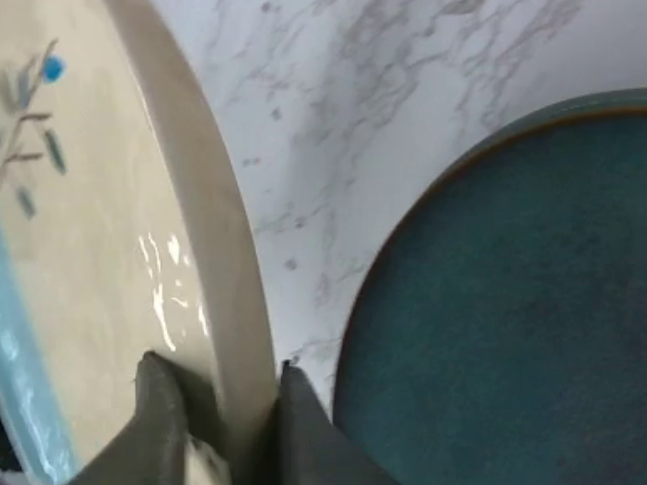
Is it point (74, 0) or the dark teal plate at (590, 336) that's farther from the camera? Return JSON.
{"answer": "dark teal plate at (590, 336)"}
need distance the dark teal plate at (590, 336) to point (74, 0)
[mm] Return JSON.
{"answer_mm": 193}
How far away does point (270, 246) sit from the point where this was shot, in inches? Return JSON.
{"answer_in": 16.5}
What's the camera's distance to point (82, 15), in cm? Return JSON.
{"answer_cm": 15.4}
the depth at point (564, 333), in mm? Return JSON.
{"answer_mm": 240}
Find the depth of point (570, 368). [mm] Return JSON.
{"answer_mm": 237}
